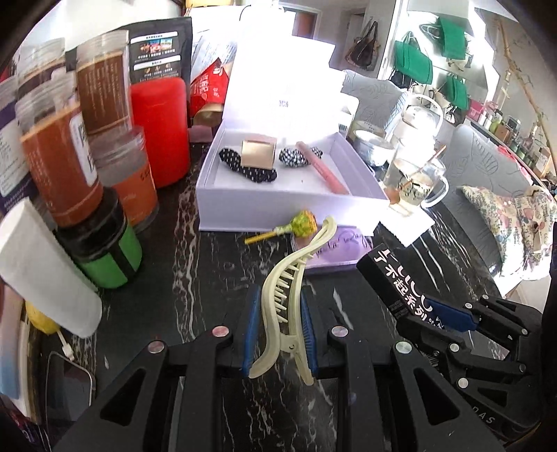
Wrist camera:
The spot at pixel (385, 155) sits 38.2 centimetres from the camera.
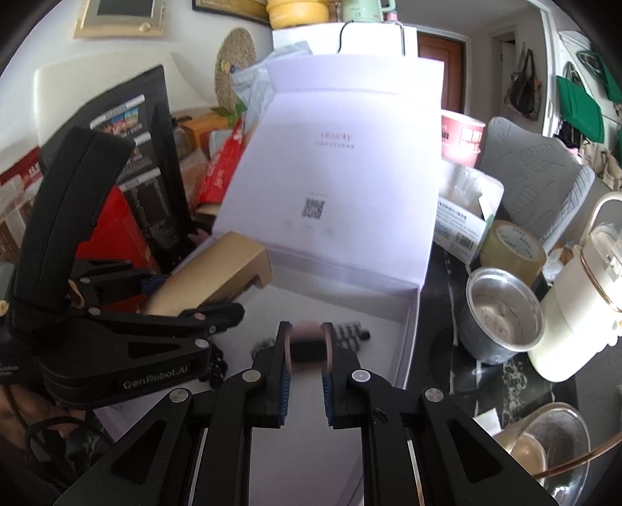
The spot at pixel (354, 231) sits 20.3 centimetres from the camera.
